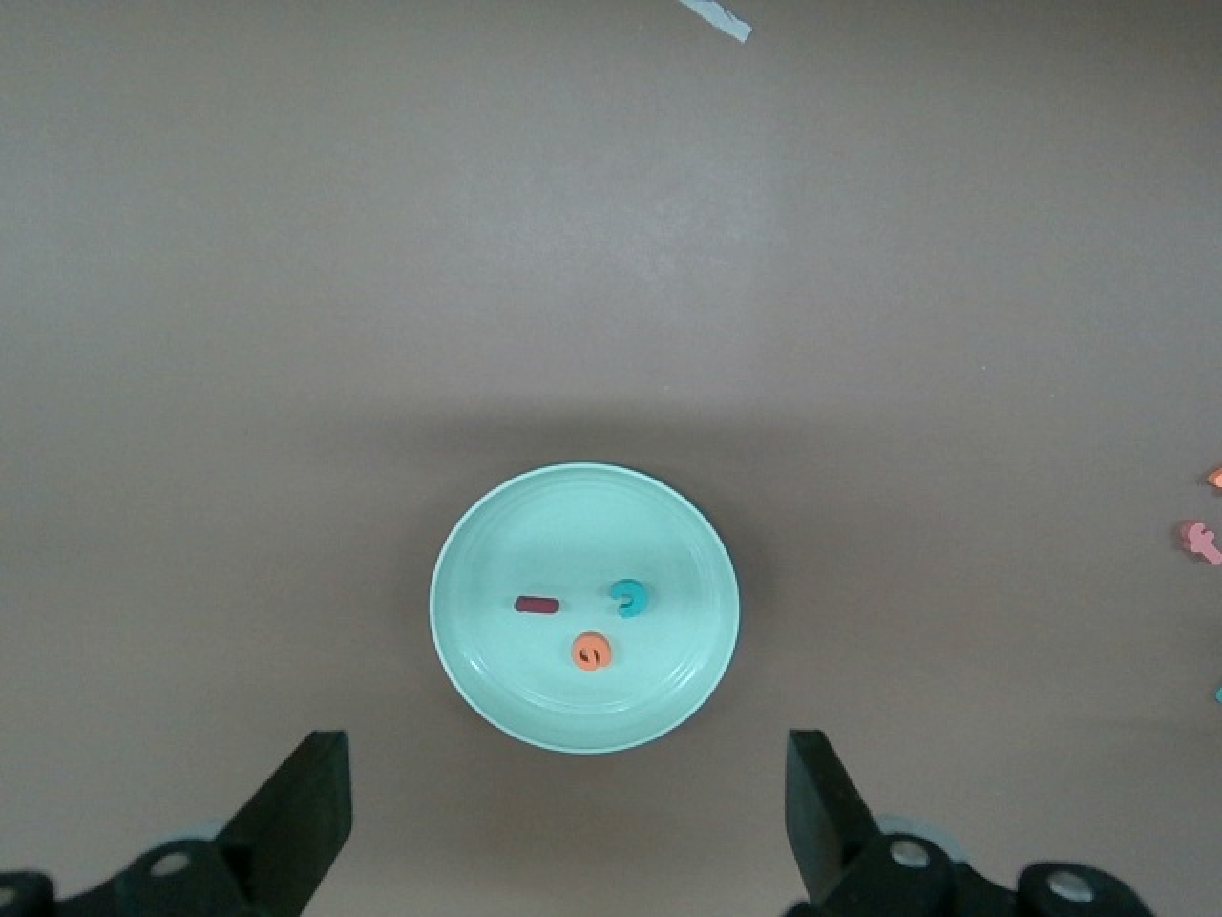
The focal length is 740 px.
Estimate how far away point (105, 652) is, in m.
0.508
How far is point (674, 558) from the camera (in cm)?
48.4
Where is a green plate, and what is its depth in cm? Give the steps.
Location: (558, 533)
Edge pixels: (430, 608), (737, 608)
Size in the image = 737 - 430 = 307 px
Actual size ≈ 19.6 cm
Distance = focal length * actual size / size in the image = 740 * 19.6 / 307 = 47.2 cm
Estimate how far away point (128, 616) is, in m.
0.502
